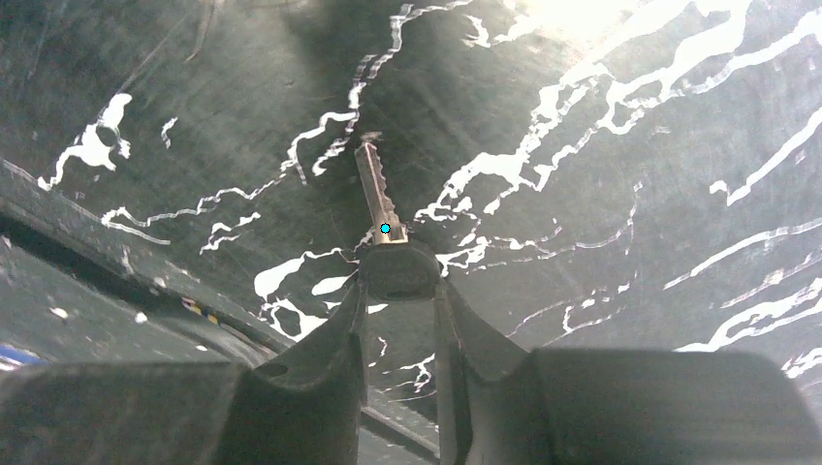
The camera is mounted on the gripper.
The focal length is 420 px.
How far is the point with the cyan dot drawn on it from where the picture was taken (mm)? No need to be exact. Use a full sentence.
The distance between the lens and the point with the cyan dot drawn on it is 128 mm.
